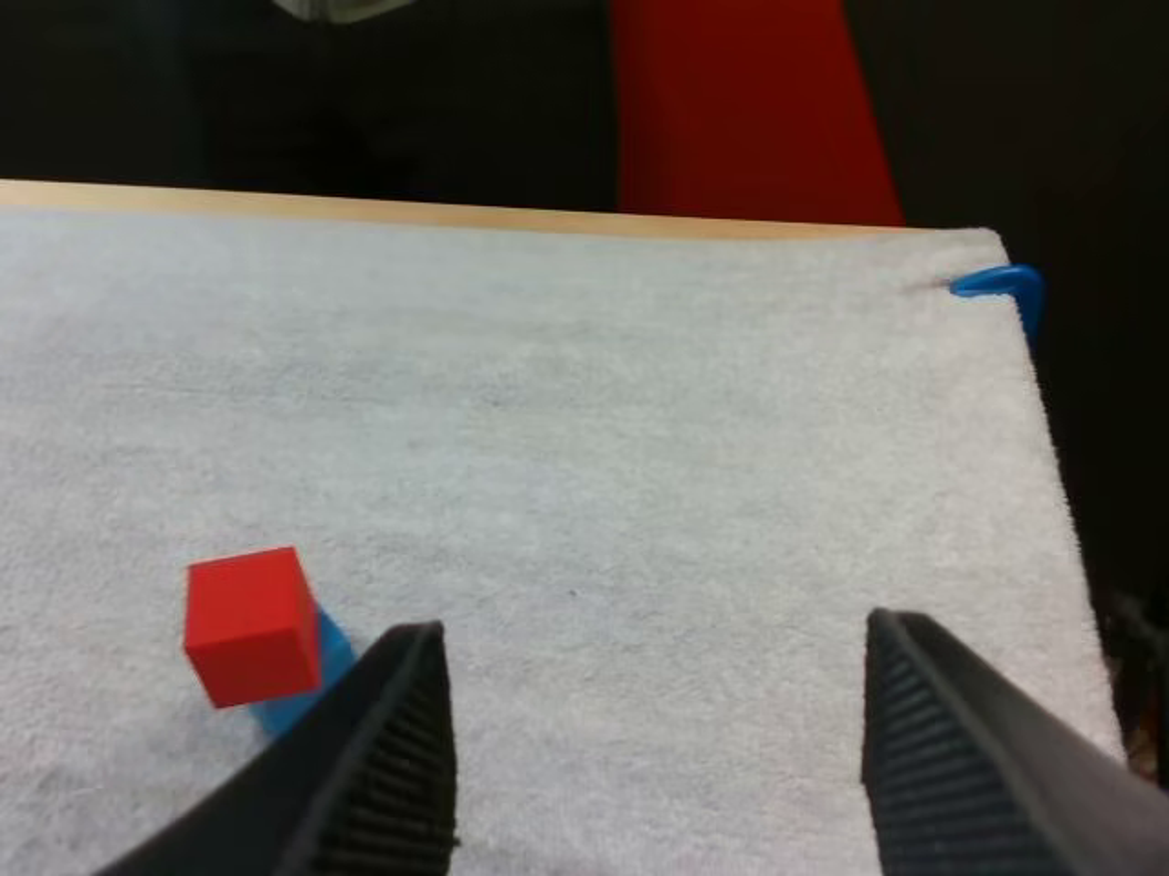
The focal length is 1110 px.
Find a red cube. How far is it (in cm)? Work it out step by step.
Pixel: (251, 625)
Opposite edges: (238, 556), (262, 700)
Span in pixels = √((262 − 238)² + (700 − 556)²) = 146 px
Physical span ≈ 5.1 cm
Depth = focal length × physical span / span in pixels = 1110 × 5.1 / 146 = 38.8 cm
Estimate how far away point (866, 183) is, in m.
0.954
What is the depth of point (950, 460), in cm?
53.8
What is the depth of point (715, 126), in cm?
94.9
